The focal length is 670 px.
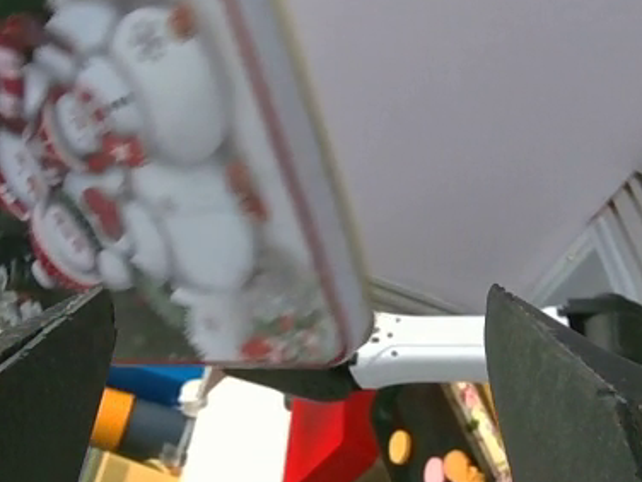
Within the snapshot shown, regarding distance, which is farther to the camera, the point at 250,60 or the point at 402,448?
the point at 402,448

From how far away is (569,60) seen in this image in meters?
0.72

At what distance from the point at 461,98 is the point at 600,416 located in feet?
2.34

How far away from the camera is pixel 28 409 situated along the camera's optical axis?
0.11 m

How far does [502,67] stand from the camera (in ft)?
2.41

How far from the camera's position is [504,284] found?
3.085 feet

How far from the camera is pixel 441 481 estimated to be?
91.5 centimetres

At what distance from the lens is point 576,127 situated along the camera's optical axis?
77.5cm

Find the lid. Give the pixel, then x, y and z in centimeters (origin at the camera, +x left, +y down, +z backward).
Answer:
(103,117), at (6.3, -3.6, -19.4)

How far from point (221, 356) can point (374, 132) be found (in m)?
0.61

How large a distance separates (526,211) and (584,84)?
182 mm

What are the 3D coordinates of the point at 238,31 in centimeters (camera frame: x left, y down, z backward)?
(2.1, -5.3, -16.9)

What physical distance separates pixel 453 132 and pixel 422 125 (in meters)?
0.04

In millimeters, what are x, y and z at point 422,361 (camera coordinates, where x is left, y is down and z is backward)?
(-89, 105, -593)

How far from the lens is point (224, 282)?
0.20 meters

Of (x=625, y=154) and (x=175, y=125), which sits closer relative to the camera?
(x=175, y=125)

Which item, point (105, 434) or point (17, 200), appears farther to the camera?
point (105, 434)

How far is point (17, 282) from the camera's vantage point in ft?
0.84
